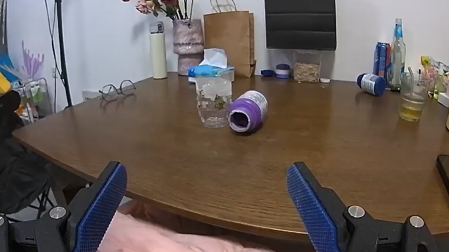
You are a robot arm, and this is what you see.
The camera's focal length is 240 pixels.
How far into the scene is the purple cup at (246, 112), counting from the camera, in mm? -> 413 mm
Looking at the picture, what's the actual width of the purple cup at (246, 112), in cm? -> 7.1 cm
